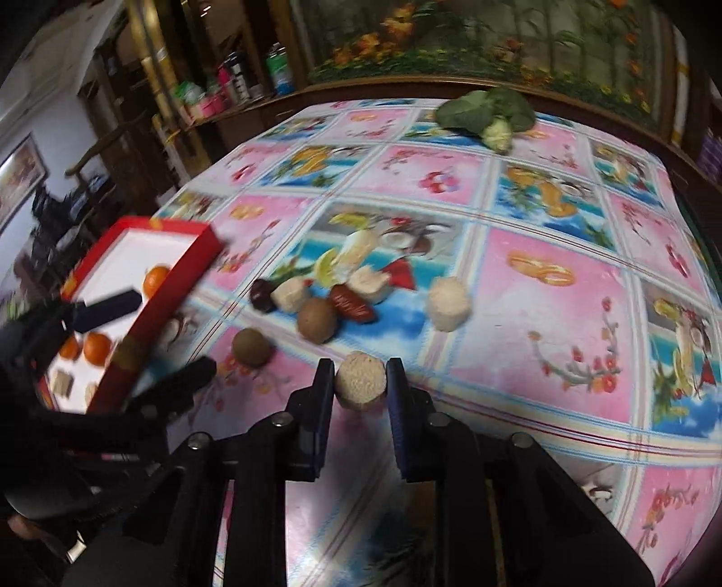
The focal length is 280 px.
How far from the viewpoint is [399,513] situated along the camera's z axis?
96 millimetres

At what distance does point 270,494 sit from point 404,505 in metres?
0.080

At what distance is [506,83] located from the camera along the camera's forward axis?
74.5cm

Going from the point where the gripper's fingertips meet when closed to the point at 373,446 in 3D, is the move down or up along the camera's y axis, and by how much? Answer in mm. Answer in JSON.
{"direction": "down", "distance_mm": 34}

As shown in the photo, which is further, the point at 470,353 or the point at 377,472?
the point at 470,353

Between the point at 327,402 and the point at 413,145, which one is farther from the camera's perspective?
the point at 413,145

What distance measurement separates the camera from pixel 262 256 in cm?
22.6

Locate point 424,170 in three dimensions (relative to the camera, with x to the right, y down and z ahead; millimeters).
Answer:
(72, -138, 271)

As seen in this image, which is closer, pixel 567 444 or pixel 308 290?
pixel 567 444

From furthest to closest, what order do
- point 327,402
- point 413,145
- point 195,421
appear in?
point 413,145 > point 195,421 > point 327,402

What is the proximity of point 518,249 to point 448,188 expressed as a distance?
0.319 feet

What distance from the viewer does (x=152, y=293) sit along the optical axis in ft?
0.610

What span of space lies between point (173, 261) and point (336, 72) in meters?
1.327

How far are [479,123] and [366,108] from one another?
259 mm

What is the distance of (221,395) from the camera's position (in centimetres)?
14.9

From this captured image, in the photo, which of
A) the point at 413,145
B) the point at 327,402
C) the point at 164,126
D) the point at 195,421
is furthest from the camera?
the point at 164,126

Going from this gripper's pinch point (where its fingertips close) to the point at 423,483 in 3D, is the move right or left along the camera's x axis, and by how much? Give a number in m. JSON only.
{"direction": "right", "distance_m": 0.029}

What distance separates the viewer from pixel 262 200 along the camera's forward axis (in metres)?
0.292

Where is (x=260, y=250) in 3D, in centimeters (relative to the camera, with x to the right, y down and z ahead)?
(-8.6, -4.1, 23.2)

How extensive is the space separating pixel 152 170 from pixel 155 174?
0.253 feet

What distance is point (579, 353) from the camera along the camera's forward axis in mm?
123

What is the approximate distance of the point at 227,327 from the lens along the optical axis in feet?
0.599

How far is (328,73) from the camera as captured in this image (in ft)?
3.445

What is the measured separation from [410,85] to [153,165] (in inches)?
131.45

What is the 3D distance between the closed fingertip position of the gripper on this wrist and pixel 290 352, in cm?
5.2

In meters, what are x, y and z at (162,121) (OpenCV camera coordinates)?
(-1.556, -1.404, 1.462)

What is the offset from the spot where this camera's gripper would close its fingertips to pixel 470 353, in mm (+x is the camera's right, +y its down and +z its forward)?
(60, -6, 11)
